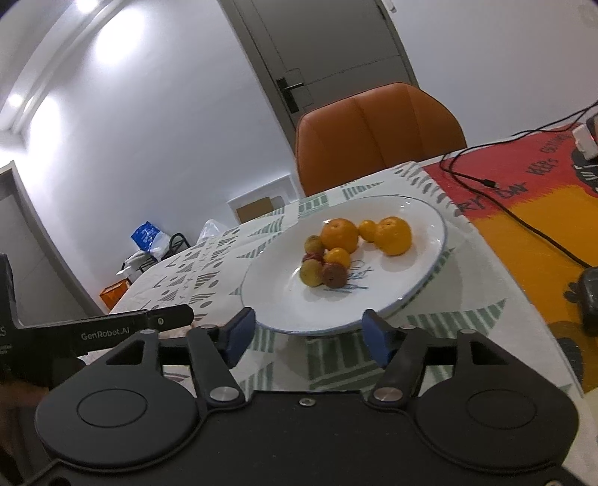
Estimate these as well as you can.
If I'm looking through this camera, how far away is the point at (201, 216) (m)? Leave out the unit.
1.873

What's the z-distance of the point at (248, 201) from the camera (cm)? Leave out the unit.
177.2

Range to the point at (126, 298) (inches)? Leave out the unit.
20.9

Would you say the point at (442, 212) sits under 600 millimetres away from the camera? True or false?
true

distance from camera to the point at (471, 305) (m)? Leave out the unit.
0.181

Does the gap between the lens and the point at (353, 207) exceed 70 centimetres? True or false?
false

